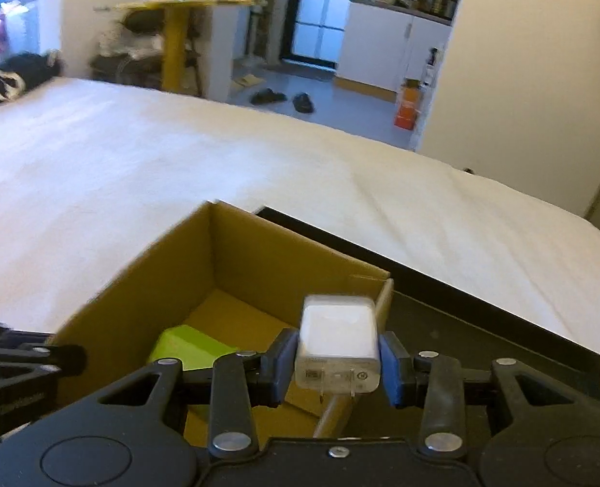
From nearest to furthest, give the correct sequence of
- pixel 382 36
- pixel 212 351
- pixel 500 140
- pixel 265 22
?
pixel 212 351
pixel 500 140
pixel 382 36
pixel 265 22

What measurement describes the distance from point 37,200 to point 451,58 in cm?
147.1

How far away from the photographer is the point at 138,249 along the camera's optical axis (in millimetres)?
370

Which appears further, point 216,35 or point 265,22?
point 265,22

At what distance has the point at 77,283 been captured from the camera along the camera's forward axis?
319 millimetres

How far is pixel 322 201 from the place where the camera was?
0.489 m

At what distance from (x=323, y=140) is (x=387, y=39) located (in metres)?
2.151

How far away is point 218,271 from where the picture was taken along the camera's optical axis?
0.307 m

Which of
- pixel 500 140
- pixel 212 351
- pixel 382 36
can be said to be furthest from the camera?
pixel 382 36

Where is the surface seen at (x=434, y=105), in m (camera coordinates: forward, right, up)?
(1.394, 0.562, 0.599)

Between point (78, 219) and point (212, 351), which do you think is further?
point (78, 219)

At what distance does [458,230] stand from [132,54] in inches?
57.89

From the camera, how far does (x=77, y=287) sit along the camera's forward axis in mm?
315

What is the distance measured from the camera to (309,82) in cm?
264.1

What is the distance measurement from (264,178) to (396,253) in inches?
8.73

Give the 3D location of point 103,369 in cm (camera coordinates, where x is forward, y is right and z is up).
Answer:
(20.1, -13.1, -8.1)

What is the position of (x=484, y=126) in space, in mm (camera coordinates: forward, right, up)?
(1345, 776, 510)

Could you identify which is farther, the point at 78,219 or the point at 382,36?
the point at 382,36

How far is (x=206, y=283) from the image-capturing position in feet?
0.989

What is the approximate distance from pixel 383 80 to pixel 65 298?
2.663m

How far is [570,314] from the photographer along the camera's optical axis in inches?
14.18

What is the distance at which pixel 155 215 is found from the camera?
422 millimetres

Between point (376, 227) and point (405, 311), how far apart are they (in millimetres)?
151
